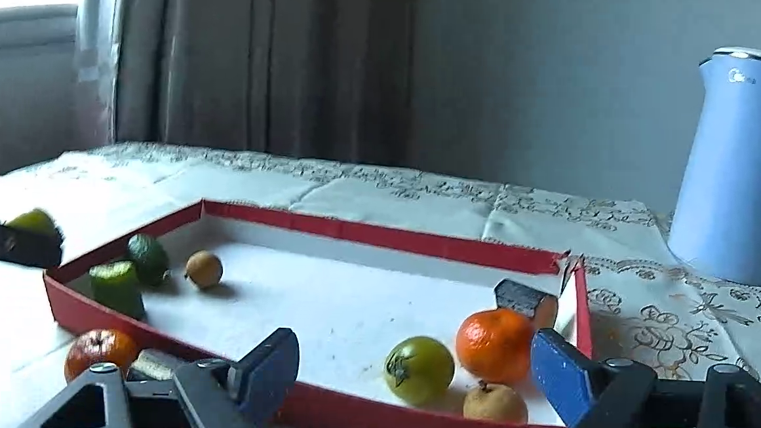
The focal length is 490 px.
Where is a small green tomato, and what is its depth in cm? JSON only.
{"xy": [419, 370], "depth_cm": 21.8}
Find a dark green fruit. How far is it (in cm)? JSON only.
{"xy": [149, 257], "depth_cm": 30.5}
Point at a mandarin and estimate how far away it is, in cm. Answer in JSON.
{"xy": [494, 345], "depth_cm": 23.9}
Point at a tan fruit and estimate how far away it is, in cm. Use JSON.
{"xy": [494, 403], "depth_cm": 20.0}
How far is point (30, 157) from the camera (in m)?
0.776
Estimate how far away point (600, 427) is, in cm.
6.9
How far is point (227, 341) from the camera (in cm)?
26.4
